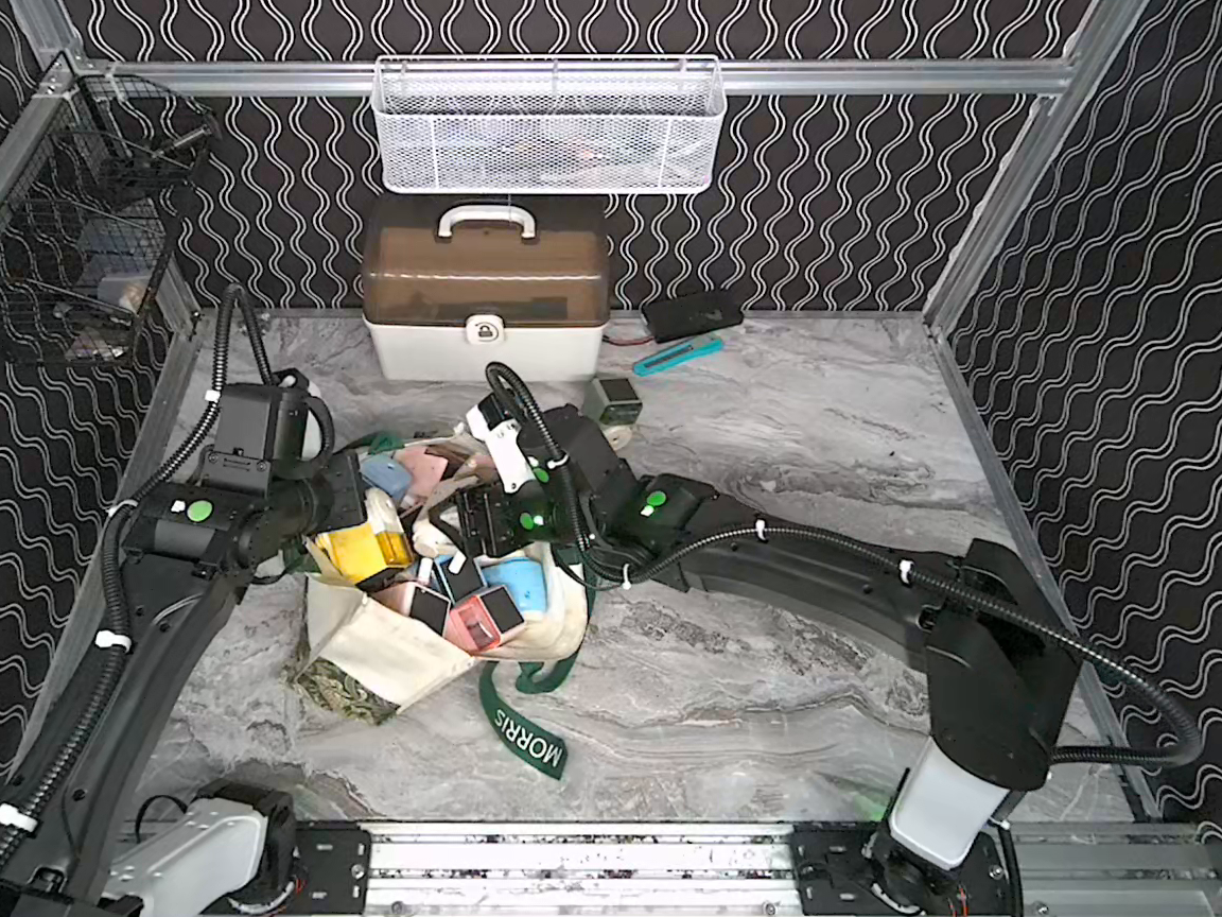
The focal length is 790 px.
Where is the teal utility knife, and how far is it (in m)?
(688, 352), 1.166 m
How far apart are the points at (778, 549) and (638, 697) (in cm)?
39.6
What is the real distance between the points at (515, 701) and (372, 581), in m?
0.219
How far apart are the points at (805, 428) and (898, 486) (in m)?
0.139
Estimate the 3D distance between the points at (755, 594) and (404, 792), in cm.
46.2
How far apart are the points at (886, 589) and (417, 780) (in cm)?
53.8
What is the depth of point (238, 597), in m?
0.527
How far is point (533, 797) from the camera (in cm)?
80.5
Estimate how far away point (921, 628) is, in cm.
46.8
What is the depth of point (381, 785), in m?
0.813
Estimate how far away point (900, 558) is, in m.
0.507
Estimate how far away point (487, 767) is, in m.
0.823
